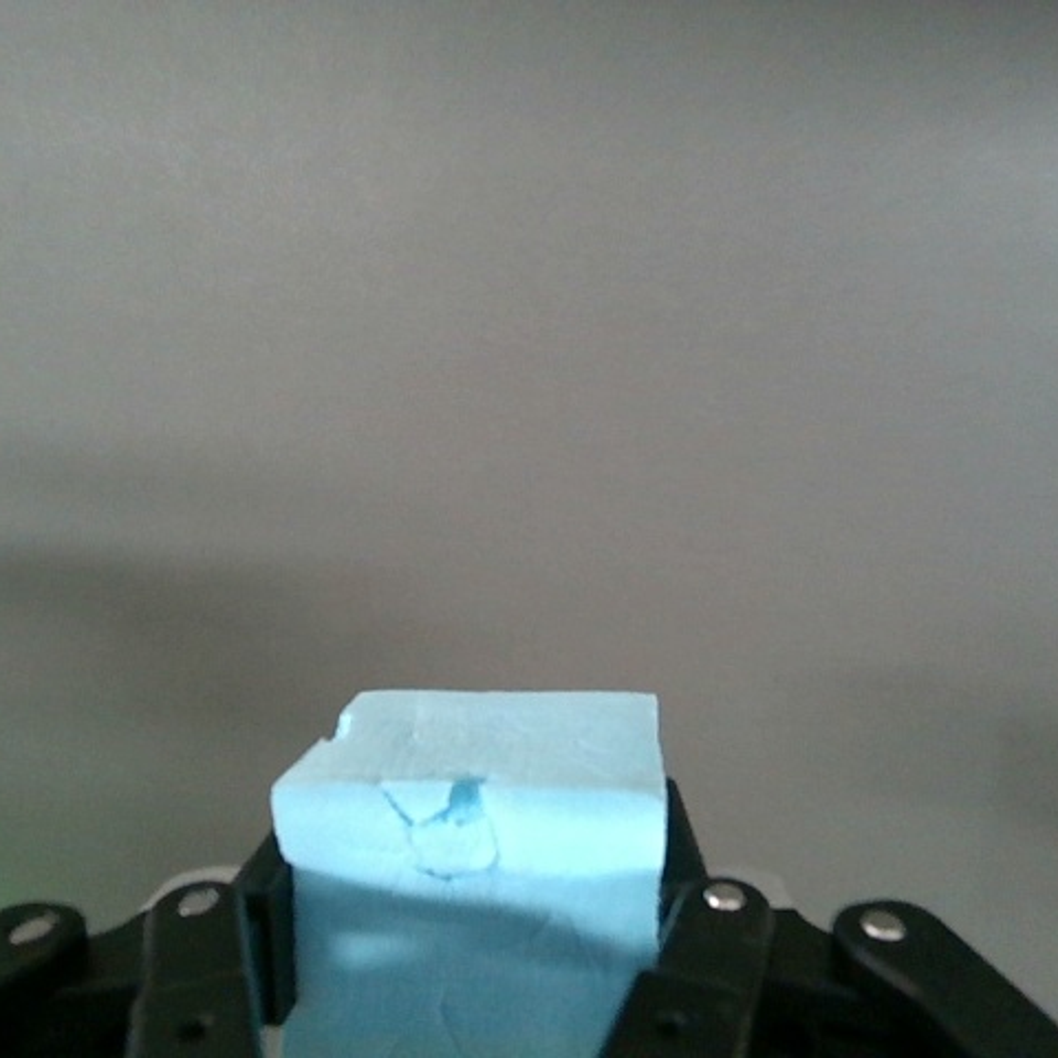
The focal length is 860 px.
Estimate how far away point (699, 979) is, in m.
0.096
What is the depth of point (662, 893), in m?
0.129
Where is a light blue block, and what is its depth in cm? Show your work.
Pixel: (470, 838)
Edge pixels: (296, 875), (660, 875)
Span in pixels = 660 − 296 = 364 px
Actual span ≈ 5.3 cm
Distance = focal length × actual span ÷ span in pixels = 860 × 5.3 ÷ 364 = 12.5 cm
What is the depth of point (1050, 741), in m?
0.501
